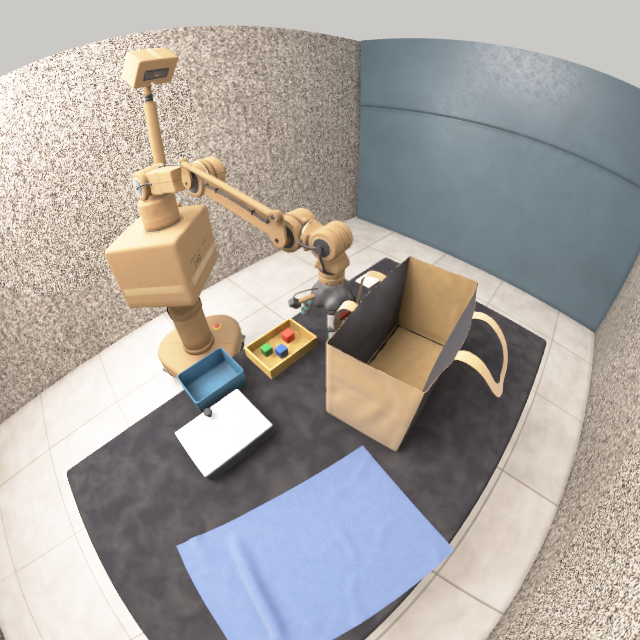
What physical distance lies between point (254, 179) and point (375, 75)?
5.002 feet

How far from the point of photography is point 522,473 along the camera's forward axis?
44.03 inches

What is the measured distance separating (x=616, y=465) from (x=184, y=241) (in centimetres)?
191.5

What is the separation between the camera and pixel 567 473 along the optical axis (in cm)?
105.6

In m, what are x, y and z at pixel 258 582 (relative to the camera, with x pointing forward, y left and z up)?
(0.376, 0.108, -0.462)

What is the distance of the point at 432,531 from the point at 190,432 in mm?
532

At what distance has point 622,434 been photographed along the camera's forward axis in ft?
2.481

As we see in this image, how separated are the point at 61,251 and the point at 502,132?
3.105 metres

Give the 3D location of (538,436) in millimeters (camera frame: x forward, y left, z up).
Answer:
(1251, -1198, -639)

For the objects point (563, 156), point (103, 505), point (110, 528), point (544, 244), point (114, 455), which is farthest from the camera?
point (544, 244)

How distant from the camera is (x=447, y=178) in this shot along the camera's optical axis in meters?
2.218

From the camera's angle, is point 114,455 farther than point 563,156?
No

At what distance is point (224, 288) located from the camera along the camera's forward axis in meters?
2.273

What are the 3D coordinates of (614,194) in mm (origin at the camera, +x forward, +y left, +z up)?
(1230, -2058, 877)

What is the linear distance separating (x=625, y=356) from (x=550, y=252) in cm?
109.6

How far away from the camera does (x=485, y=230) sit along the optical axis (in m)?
2.214

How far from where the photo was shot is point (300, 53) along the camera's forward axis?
168.7 centimetres

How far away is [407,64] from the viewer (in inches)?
71.04

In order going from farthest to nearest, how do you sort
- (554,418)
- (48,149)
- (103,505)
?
(554,418) > (48,149) > (103,505)

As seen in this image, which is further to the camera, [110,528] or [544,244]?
[544,244]

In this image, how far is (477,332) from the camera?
0.832m

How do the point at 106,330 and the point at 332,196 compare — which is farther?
the point at 332,196

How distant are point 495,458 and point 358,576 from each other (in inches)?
15.14
